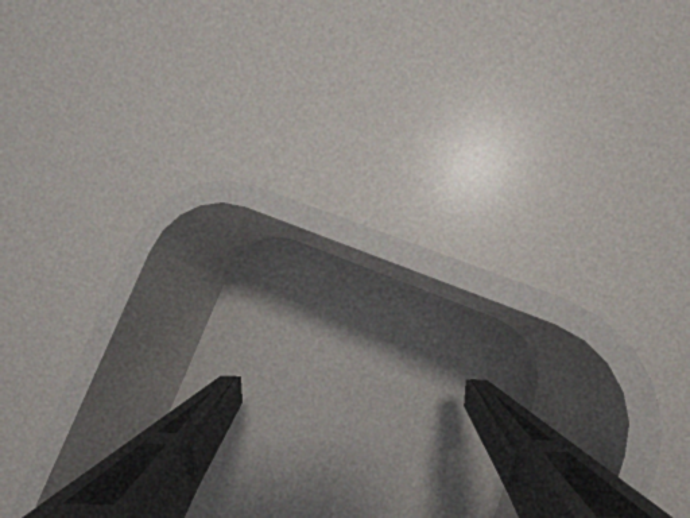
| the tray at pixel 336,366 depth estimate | 5 in. |
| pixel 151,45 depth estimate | 6 in. |
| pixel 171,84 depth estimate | 6 in. |
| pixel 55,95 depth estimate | 6 in. |
